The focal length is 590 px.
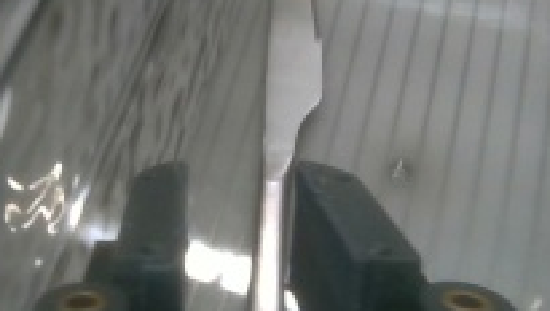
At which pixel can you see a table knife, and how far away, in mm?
[285, 103], 221 mm

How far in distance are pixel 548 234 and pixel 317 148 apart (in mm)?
81

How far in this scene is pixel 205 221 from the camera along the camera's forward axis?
202mm

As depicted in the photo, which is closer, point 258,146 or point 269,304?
point 269,304

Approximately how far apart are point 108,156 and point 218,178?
0.041m

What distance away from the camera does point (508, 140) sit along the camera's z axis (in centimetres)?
22.1

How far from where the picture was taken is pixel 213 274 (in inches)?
7.66

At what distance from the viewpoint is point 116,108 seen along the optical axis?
21.7 cm

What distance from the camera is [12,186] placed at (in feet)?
0.503

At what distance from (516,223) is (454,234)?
21 mm

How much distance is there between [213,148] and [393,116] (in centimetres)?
6.7

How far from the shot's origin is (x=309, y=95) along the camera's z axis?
223mm

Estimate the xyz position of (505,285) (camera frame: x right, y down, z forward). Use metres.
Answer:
(0.073, 0.042, 0.201)

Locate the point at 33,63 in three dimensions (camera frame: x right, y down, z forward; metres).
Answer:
(-0.064, -0.025, 0.148)

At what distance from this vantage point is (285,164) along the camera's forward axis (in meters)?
0.211

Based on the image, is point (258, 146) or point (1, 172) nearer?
point (1, 172)

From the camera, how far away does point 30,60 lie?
14.7 cm

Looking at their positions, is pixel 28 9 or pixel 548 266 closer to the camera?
pixel 548 266
